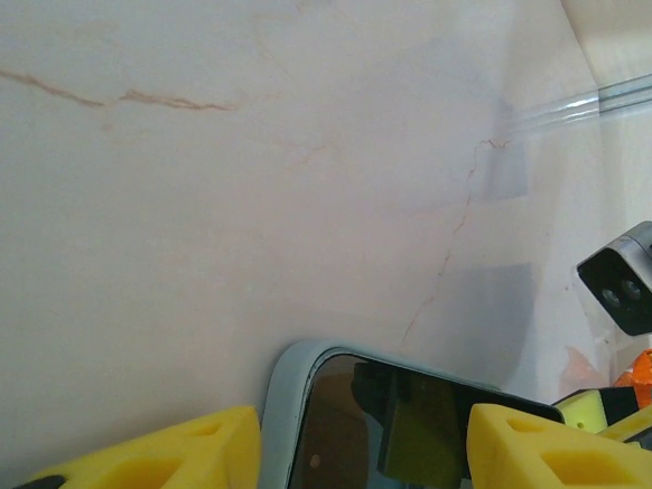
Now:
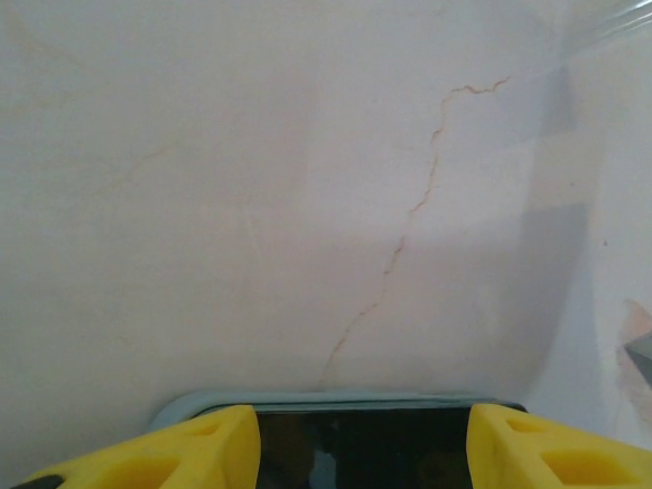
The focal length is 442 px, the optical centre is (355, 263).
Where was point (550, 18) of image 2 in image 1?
[537, 99]
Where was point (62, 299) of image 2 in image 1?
[264, 243]
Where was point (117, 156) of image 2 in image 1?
[301, 143]
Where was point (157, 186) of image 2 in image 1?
[319, 171]
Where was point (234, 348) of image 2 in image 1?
[352, 309]
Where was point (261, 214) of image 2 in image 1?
[372, 208]
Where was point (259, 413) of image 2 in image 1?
[372, 362]
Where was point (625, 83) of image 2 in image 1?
[581, 160]
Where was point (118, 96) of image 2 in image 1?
[305, 100]
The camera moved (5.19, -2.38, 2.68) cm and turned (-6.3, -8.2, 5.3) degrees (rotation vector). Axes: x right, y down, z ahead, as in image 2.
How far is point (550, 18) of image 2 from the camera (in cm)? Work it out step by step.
In image 1: (537, 99)
Lens distortion: small
With the camera's turn undone = (537, 99) rotated by (6.3, 8.2, -5.3) degrees = (608, 5)
Shift in x = 608 - 550 = 58 px
Pixels from centre = 608 - 355 = 253 px
Depth = (focal length * move right - pixels from centre * move ahead) / shift = (442 * 5.19 - 253 * 2.68) / 58 = (2293.98 - 678.04) / 58 = 1615.94 / 58 = 27.9 cm
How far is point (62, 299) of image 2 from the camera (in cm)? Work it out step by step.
In image 1: (264, 243)
Lens distortion: small
With the camera's turn undone = (264, 243) rotated by (6.3, 8.2, -5.3) degrees = (324, 200)
Shift in x = 324 - 62 = 262 px
Pixels from centre = 324 - 355 = -31 px
Depth = (focal length * move right - pixels from centre * move ahead) / shift = (442 * 5.19 - (-31) * 2.68) / 262 = (2293.98 - (-83.08)) / 262 = 2377.06 / 262 = 9.1 cm
